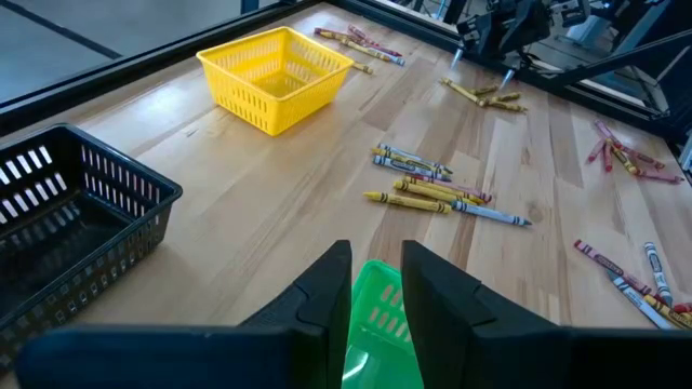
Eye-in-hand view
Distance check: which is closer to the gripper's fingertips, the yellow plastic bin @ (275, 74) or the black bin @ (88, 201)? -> black bin
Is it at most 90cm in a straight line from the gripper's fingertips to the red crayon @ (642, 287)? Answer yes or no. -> Yes
